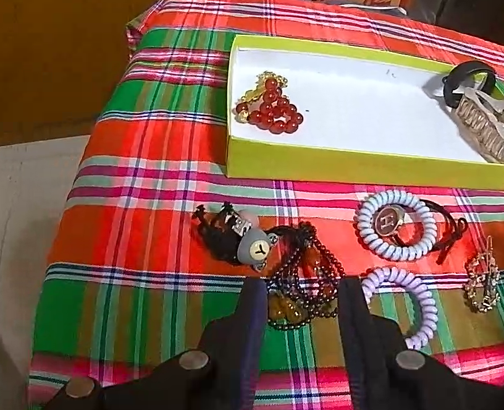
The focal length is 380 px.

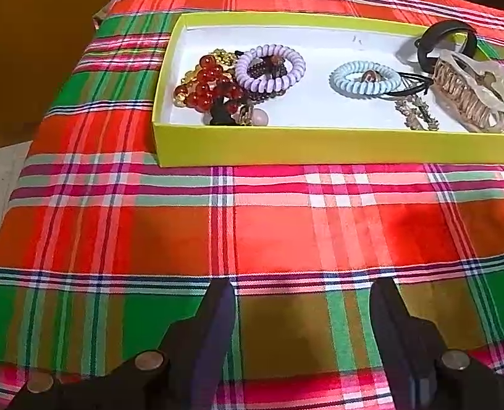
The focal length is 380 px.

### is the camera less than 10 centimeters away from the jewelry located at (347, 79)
No.

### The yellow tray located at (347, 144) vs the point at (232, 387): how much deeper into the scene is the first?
I'd say 6.2 centimeters.

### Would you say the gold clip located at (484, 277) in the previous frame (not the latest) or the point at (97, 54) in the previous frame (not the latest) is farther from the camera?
The point at (97, 54) in the previous frame (not the latest), it's more distant.

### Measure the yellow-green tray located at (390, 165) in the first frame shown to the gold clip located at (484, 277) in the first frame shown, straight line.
Somewhere around 10.2 centimeters.

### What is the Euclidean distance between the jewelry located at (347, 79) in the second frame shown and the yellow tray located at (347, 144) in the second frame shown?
It's about 9.0 centimeters.

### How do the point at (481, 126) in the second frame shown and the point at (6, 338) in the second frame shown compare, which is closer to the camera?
The nearer one is the point at (6, 338) in the second frame shown.

